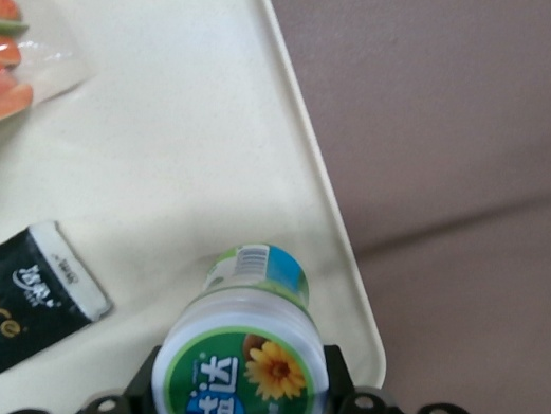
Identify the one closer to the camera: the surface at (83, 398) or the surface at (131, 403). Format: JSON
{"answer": "surface at (131, 403)"}
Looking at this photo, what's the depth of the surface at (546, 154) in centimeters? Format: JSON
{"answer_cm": 20.9}
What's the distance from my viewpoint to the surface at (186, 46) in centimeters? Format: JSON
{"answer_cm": 19.8}
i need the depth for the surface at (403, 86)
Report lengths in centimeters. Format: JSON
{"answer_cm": 20.4}
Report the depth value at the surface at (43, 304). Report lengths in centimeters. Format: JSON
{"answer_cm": 18.7}
